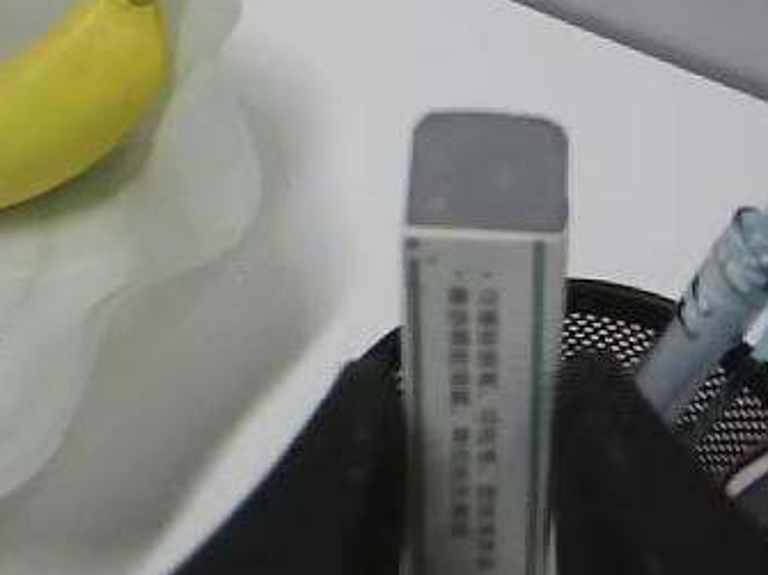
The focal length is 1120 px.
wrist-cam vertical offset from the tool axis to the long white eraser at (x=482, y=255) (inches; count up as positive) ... 1.0
